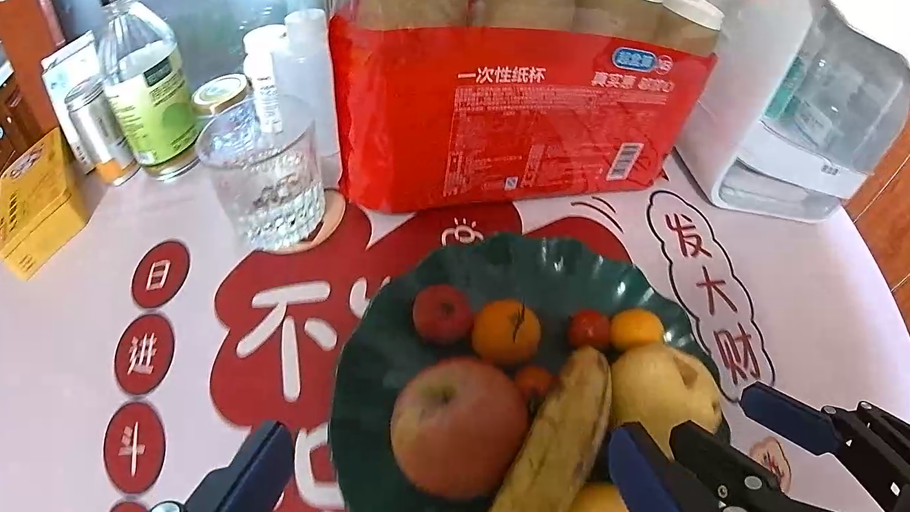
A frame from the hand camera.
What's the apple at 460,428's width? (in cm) 6 centimeters
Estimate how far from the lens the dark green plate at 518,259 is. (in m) 0.27 meters
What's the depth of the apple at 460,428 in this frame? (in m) 0.18 meters
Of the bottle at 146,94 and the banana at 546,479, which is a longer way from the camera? The bottle
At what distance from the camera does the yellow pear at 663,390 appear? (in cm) 19 centimeters
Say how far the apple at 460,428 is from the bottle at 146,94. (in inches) 13 inches
